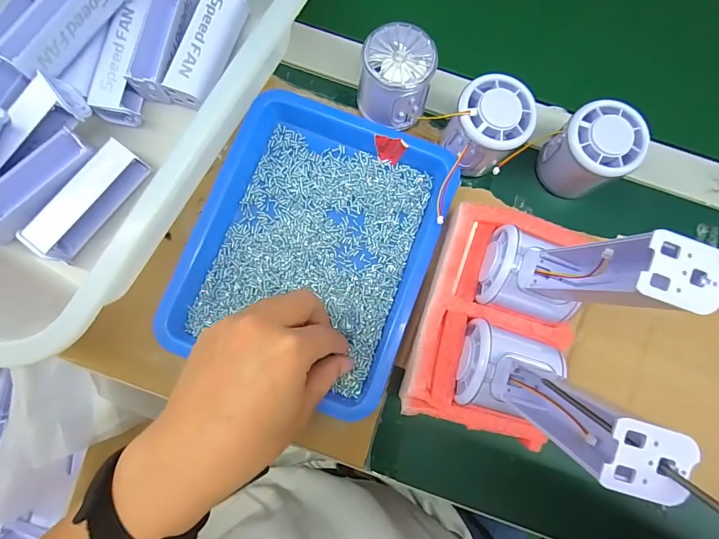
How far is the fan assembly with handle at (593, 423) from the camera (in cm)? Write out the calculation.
Edge pixels: (462, 347), (689, 477)
Physical size ≈ 13.4 cm
Size in pixels = √((689 − 462)² + (477 − 347)²) = 262 px
Focal length ≈ 380 px
Depth = focal length × physical size / size in pixels = 380 × 13.4 / 262 = 19.4 cm
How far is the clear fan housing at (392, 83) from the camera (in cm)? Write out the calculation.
Edge pixels: (396, 22), (396, 130)
Physical size ≈ 8.5 cm
Size in pixels = 130 − 22 = 108 px
Depth = focal length × physical size / size in pixels = 380 × 8.5 / 108 = 29.9 cm
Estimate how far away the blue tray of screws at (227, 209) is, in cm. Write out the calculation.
Edge pixels: (430, 142), (321, 413)
Physical size ≈ 22.8 cm
Size in pixels = √((430 − 321)² + (413 − 142)²) = 292 px
Depth = focal length × physical size / size in pixels = 380 × 22.8 / 292 = 29.7 cm
